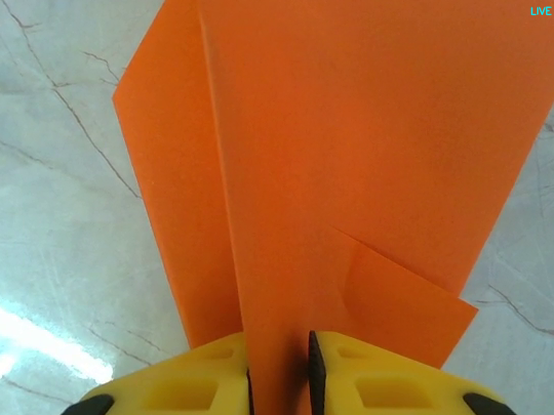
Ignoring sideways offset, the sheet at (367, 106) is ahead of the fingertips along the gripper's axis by 1.1 inches.
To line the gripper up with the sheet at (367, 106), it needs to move 0.8 inches to the right.
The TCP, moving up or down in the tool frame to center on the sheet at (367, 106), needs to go 2.0 inches up.
